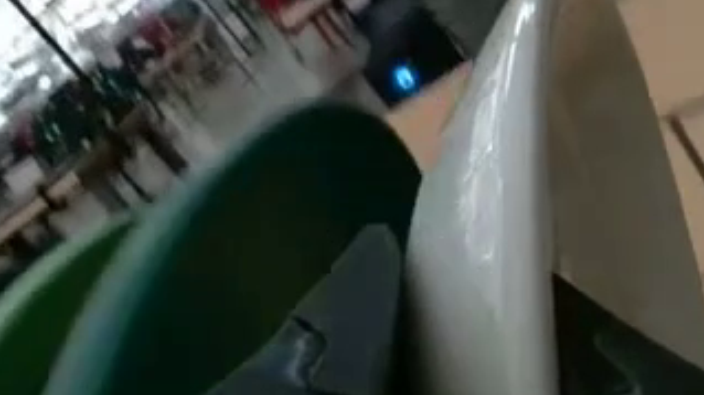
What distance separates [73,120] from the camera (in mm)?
3500

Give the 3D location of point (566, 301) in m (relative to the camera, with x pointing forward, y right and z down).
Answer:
(0.079, 0.024, 0.011)

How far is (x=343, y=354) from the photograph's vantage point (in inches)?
2.71

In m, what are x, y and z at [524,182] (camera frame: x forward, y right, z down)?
(0.081, 0.019, -0.002)

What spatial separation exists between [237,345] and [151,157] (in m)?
3.51

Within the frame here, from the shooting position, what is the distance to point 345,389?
63 mm

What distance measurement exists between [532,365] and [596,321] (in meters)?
0.01

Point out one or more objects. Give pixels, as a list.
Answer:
- dark green plate (212,274)

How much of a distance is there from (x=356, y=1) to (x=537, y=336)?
3.38 m

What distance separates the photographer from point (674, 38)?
70.8 cm

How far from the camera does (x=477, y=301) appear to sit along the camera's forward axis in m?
0.08

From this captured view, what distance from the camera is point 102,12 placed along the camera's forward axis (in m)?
4.35

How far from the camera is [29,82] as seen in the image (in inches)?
163.25

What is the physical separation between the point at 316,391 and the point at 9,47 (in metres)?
4.57

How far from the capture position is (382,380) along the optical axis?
6.7 centimetres
